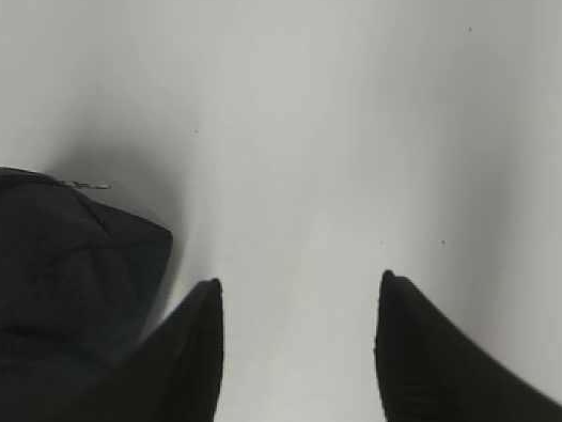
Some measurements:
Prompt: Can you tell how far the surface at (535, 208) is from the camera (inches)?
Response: 15.9

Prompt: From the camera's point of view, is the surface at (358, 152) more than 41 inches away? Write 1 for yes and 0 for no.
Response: 0

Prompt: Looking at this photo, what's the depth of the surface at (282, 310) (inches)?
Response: 16.7

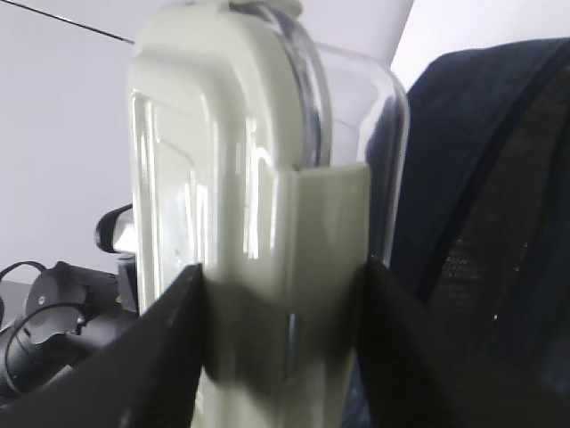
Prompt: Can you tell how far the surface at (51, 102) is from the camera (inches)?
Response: 28.3

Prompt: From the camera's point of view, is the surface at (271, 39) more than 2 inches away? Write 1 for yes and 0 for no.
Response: 1

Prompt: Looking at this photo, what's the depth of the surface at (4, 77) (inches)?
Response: 27.4

